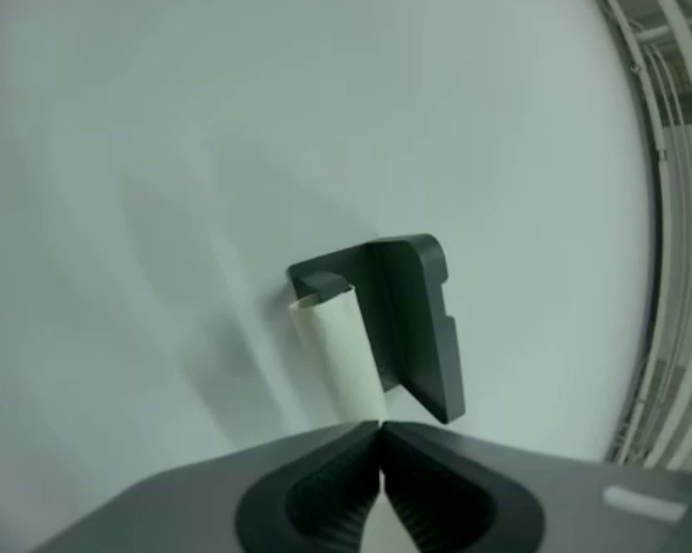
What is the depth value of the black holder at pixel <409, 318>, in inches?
7.7 in
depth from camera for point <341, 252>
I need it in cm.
23.0 cm
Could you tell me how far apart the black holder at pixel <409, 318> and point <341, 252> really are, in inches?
3.4 in
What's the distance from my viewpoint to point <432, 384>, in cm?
18.7 cm
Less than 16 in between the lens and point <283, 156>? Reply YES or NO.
YES
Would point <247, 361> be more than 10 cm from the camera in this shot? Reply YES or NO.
YES
